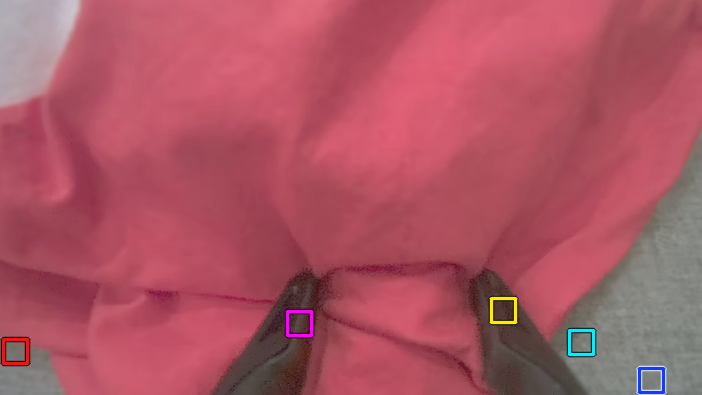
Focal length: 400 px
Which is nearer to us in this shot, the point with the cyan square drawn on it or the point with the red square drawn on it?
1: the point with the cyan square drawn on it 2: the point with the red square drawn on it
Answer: 1
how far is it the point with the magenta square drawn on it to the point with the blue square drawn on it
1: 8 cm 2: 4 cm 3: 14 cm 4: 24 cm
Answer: 1
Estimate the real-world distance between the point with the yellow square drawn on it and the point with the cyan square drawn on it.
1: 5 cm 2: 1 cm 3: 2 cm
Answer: 3
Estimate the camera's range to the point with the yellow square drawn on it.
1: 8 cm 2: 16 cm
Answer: 1
